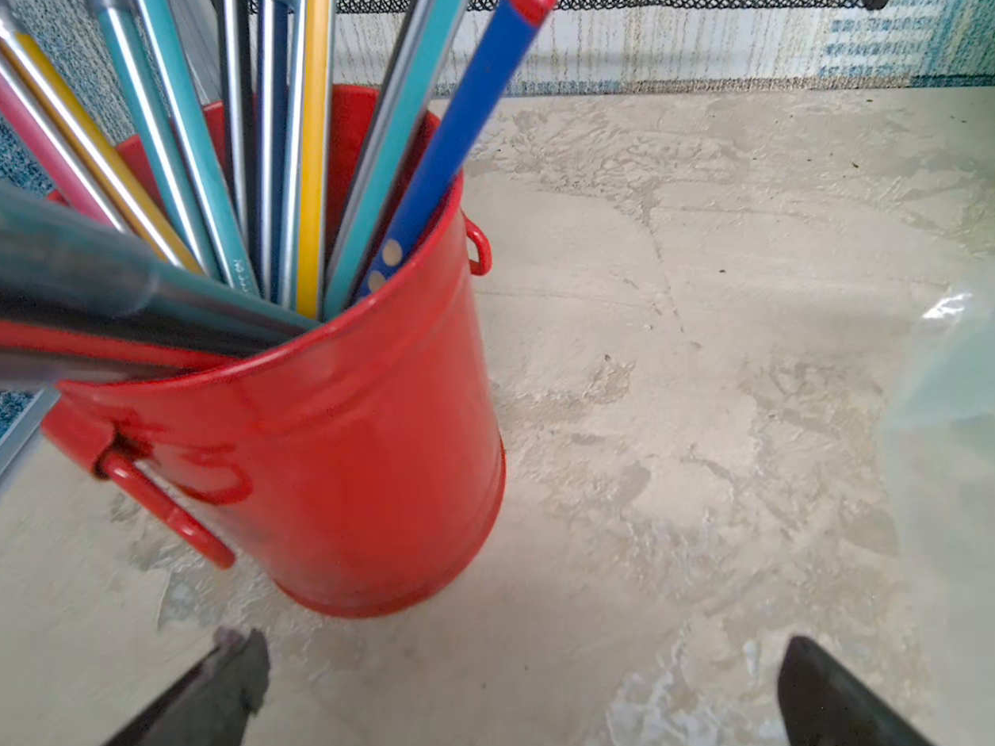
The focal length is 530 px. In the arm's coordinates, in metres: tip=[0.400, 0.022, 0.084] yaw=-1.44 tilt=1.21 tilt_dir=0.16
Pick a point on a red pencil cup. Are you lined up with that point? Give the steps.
Red pencil cup: at (334, 441)
Going straight down, the gripper lands at: (533, 731)
Error right in the image ≈ -0.034 m
Error up in the image ≈ 0.030 m
Image right, in the arm's axes = (cos(yaw), sin(yaw)) = (cos(-1.44), sin(-1.44)) = (0.130, -0.991)
Image up, in the arm's axes = (-sin(yaw), cos(yaw)) = (0.991, 0.130)
Move = error right × image right + error up × image up = -0.034 × (0.130, -0.991) + 0.030 × (0.991, 0.130) = (0.025, 0.038) m
New position = tip + move = (0.400, 0.022) + (0.025, 0.038) = (0.425, 0.060) m
Distance to move = √(0.025² + 0.038²) = 0.045 m
Lined up (within 0.02 m)? 0.045 ≥ 0.02, so no
